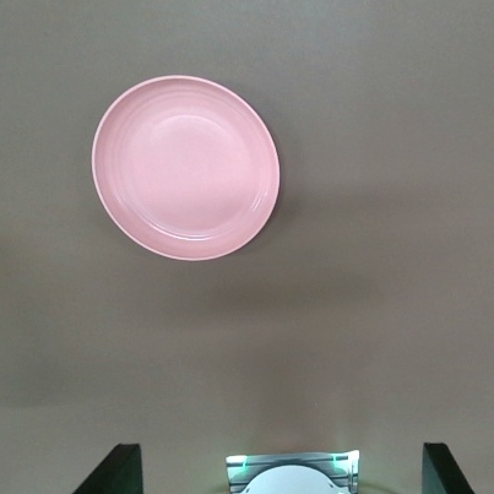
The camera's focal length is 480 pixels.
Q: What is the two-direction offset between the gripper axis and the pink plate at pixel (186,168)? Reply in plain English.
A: Aligning the claw with the pink plate at pixel (186,168) in the tool frame takes 0.132 m to the left and 0.147 m up.
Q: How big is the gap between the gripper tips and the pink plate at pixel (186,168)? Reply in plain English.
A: The Euclidean distance from the gripper fingertips to the pink plate is 0.427 m.
